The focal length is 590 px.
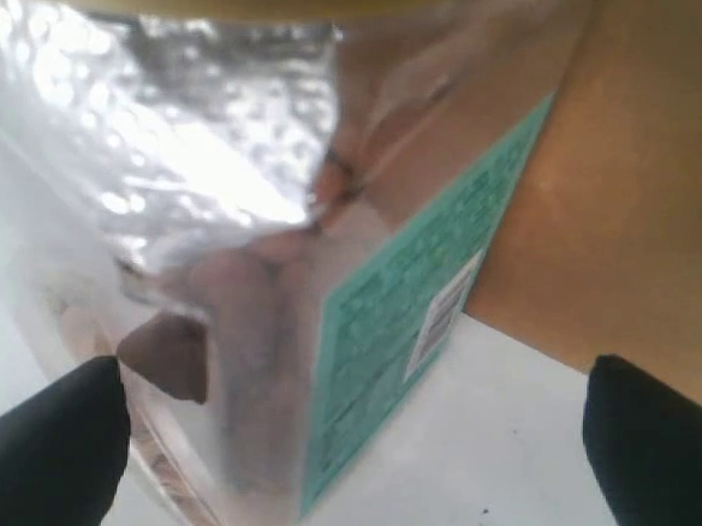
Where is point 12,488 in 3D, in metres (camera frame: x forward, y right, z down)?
(0.083, -0.046, 0.031)

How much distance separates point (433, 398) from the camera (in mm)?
188

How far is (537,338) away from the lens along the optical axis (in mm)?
192

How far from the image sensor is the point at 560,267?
16.4cm

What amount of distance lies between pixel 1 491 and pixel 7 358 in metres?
0.119

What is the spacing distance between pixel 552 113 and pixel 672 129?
24 millimetres

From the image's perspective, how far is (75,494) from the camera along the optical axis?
100mm

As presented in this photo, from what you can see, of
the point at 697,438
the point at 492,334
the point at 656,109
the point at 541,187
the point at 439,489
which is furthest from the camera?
the point at 492,334

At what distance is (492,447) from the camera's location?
0.180m

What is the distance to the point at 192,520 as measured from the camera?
15.9 centimetres

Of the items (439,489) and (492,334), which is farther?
(492,334)

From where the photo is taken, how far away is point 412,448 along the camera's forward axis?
0.177 metres

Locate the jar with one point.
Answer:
(268,279)

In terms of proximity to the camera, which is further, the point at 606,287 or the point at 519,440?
the point at 519,440

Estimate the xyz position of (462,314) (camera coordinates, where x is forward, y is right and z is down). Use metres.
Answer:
(0.207, 0.039, 0.018)

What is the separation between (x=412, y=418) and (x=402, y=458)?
0.042 ft

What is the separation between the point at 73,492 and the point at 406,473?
0.098 meters

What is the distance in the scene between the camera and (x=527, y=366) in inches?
7.75
